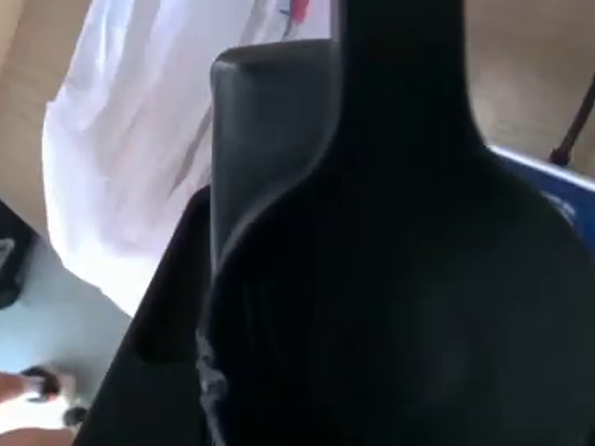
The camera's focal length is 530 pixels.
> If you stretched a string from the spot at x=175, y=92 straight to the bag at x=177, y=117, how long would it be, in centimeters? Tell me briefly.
2 cm
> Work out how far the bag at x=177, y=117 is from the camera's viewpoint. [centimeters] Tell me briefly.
41 cm.
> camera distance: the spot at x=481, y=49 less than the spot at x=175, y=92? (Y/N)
Y
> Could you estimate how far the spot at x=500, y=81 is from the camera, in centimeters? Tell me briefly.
I'd estimate 30 cm.
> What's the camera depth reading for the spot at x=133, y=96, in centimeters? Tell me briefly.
Its depth is about 40 cm.
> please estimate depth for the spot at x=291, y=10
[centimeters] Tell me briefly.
Roughly 38 cm.
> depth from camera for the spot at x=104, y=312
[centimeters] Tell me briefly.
It's about 155 cm away.
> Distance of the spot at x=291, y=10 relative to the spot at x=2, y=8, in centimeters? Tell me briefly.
I'd say 43 cm.
